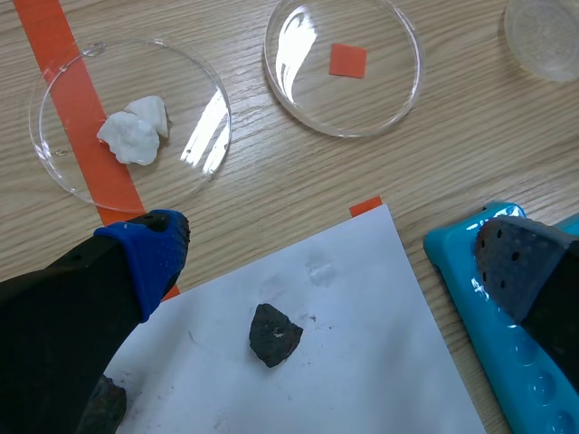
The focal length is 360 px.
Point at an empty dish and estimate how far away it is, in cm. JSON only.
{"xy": [398, 90], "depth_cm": 21.5}
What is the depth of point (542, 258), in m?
0.081
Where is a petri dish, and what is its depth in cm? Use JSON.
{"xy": [54, 136], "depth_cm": 17.6}
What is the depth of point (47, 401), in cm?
6.3
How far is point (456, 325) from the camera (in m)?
0.199
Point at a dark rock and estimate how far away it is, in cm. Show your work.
Position in the image: (273, 334)
Opposite edges: (252, 322), (291, 353)
Span in pixels = √((291 − 252)² + (353 − 322)²) = 50 px
True span ≈ 2.4 cm
Depth = focal length × true span / span in pixels = 360 × 2.4 / 50 = 17.3 cm
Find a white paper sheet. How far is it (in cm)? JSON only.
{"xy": [362, 381], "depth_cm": 18.5}
